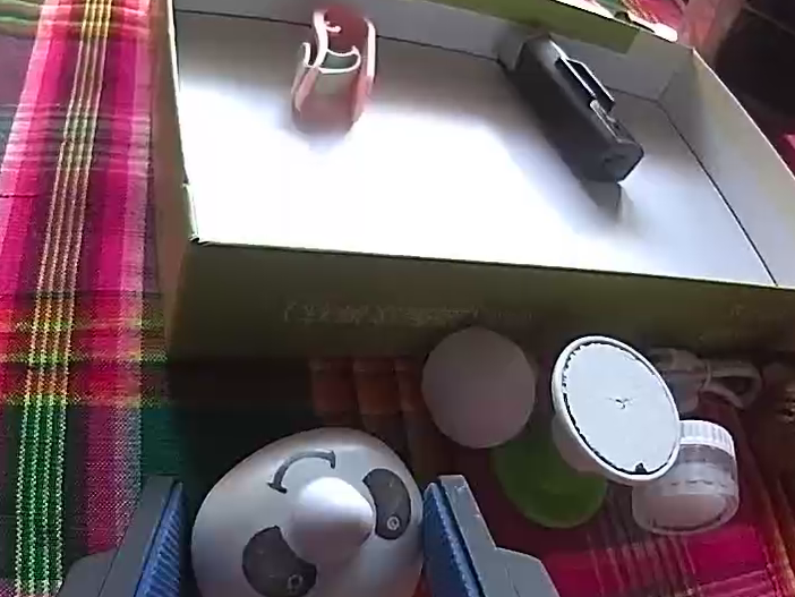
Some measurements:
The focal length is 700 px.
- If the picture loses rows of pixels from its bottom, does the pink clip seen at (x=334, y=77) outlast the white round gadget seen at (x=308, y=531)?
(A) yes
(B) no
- A
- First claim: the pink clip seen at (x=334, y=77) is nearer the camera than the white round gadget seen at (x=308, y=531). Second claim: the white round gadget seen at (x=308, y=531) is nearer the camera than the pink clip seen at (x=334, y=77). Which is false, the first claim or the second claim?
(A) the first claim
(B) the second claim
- A
